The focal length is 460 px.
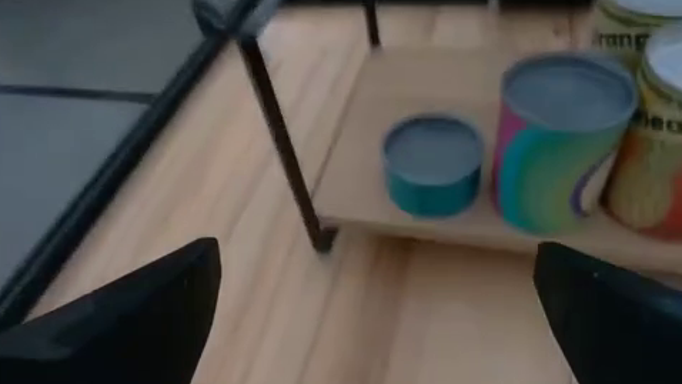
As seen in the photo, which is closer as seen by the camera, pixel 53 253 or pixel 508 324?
pixel 508 324

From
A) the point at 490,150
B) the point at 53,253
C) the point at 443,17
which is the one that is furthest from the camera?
the point at 443,17

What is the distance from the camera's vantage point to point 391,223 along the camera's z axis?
288mm

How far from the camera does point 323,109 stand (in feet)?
1.444

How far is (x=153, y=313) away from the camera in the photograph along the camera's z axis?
2.86 inches

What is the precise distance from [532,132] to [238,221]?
233 millimetres

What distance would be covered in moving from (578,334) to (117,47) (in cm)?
270.5

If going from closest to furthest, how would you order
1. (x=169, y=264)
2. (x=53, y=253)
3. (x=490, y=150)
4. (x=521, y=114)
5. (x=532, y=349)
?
(x=169, y=264) < (x=521, y=114) < (x=532, y=349) < (x=490, y=150) < (x=53, y=253)

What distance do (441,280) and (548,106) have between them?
5.29 inches

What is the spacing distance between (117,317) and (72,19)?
325.3 centimetres

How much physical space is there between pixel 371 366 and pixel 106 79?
2328mm

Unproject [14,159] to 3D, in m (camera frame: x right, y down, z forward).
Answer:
(-1.365, -0.137, 1.932)

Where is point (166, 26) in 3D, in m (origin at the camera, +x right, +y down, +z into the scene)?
(-0.931, -0.882, 2.450)

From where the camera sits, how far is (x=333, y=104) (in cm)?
44.3

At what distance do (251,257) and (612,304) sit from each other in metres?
0.284

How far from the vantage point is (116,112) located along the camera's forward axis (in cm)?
202.3

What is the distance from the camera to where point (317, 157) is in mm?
399

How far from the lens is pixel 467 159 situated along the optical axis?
275 mm

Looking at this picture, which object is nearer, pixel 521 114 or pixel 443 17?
pixel 521 114

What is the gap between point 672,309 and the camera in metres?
0.072

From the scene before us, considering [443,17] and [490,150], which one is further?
[443,17]

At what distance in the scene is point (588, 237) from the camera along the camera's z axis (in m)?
0.260

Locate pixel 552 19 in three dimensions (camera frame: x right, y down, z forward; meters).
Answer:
(0.219, -0.178, 0.468)
